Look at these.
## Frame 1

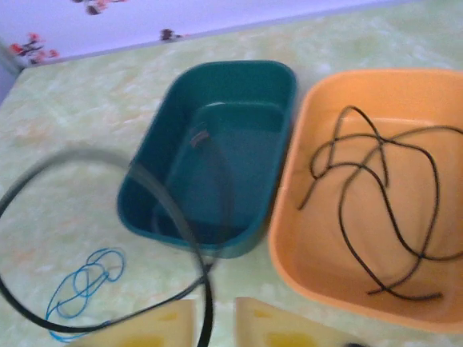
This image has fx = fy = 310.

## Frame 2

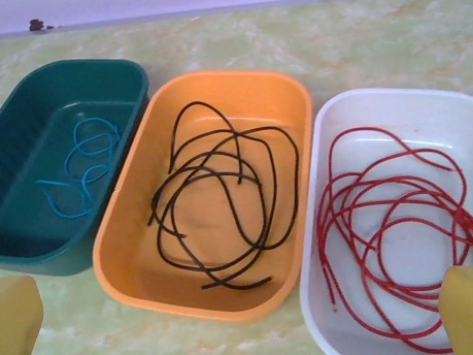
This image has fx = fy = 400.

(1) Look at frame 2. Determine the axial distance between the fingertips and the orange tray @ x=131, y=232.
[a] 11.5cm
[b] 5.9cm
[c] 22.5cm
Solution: c
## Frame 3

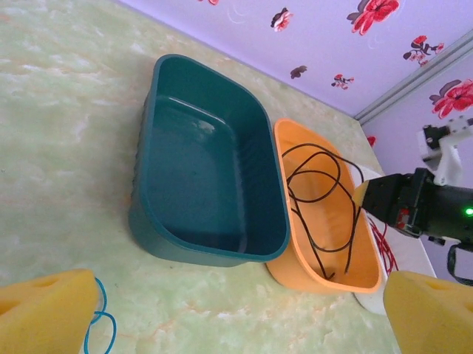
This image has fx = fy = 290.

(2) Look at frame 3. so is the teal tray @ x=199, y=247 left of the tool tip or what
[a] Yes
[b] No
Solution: a
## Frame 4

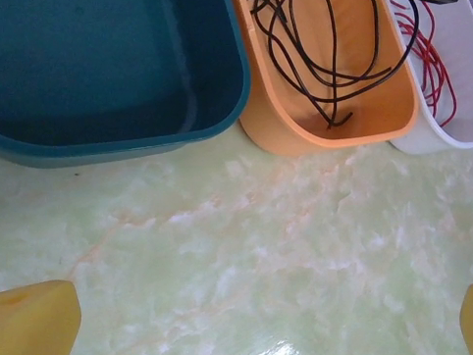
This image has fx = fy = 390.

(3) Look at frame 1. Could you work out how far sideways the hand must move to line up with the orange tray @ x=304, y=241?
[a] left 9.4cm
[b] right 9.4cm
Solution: b
